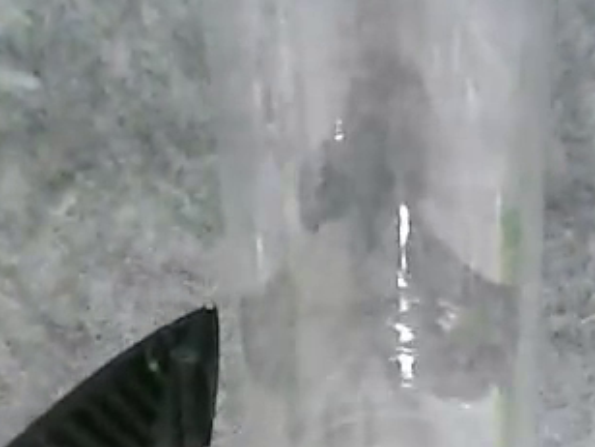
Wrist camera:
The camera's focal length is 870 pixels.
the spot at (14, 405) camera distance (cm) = 15
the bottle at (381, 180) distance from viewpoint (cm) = 14
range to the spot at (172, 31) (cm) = 13
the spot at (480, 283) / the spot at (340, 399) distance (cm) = 3
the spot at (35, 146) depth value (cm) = 14
